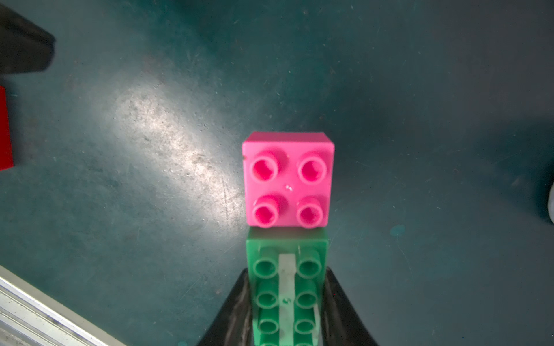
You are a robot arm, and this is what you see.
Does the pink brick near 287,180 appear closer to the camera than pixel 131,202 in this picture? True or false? True
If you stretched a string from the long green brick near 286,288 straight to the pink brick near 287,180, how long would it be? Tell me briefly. Roughly 4.1 cm.
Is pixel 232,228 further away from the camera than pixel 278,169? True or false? True
